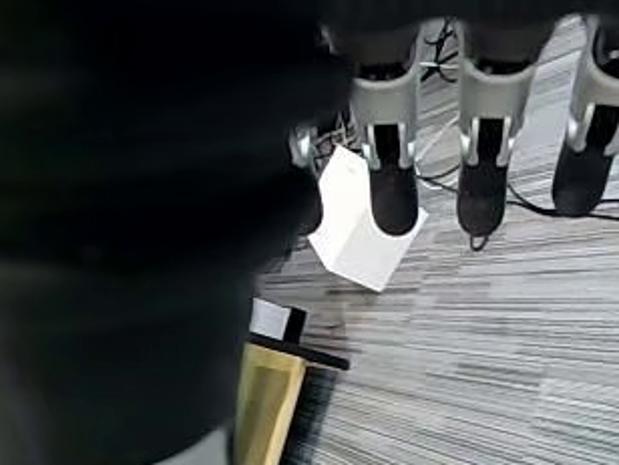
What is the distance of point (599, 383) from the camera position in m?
0.800

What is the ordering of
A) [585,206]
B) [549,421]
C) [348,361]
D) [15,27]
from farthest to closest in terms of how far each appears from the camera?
[348,361] > [549,421] > [585,206] > [15,27]

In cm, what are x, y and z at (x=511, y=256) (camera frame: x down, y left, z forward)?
(4.0, -34.0, 104.9)

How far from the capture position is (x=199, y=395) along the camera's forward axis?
62 mm

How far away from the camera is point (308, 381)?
1493 millimetres

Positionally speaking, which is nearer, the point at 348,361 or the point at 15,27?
the point at 15,27

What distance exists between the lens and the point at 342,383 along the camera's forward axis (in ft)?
4.448

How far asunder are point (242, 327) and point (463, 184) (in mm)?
125

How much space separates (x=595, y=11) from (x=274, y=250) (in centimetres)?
4.8

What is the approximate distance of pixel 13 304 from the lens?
0.051m

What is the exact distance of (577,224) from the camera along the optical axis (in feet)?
3.121

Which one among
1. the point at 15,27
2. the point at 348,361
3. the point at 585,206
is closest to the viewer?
the point at 15,27

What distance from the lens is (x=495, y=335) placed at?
1.007 meters

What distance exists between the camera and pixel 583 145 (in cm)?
15.6

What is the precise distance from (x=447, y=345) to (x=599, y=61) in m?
1.022

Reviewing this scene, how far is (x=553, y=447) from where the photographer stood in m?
0.817

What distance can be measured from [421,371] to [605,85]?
1.053m

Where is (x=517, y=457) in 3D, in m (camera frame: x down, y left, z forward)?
(0.326, -0.305, 0.863)

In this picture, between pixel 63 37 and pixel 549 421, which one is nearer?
pixel 63 37

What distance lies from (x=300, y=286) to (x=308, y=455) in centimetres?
50.7

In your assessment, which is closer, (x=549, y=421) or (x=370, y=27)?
(x=370, y=27)

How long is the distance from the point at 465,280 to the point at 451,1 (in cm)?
109.1

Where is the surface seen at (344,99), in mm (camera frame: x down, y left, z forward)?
(-13, -4, 68)
